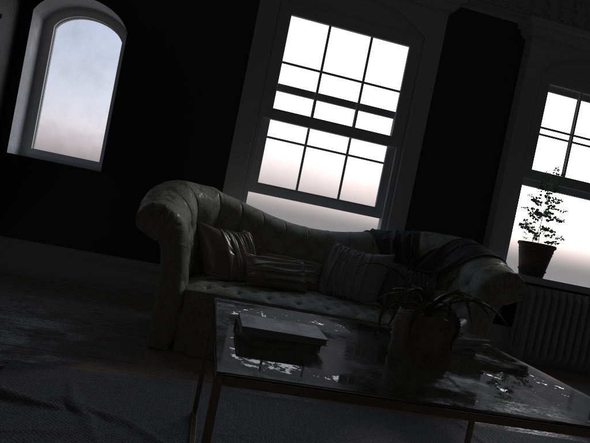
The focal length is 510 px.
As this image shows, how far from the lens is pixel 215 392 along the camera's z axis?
4.50 ft

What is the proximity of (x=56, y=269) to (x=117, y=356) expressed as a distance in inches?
82.2

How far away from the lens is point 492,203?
5.39 meters

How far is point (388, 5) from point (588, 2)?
7.18ft

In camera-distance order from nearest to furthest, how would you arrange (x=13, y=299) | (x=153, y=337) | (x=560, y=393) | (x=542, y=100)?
1. (x=560, y=393)
2. (x=153, y=337)
3. (x=13, y=299)
4. (x=542, y=100)

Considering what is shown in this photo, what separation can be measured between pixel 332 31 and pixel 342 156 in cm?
120

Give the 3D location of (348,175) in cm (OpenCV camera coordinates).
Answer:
(54, -45, 514)

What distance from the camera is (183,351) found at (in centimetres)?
333

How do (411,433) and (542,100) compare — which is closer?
(411,433)

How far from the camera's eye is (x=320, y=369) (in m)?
1.59

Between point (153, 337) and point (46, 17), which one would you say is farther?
point (46, 17)

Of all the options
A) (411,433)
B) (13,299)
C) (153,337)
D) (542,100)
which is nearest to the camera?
(411,433)

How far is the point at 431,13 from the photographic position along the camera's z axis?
5098mm

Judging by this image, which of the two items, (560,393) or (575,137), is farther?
(575,137)

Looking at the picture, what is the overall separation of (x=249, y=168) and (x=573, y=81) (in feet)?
11.5

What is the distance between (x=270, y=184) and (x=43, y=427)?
3323mm

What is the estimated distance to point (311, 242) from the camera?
446 centimetres

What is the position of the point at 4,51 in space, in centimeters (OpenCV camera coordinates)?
(-250, -146, 445)

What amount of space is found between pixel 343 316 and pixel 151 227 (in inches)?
55.6

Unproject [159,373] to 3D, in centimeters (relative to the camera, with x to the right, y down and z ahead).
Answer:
(-77, 86, 290)

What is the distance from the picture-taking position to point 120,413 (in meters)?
2.28

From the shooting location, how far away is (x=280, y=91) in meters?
4.95

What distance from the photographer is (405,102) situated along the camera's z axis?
512cm
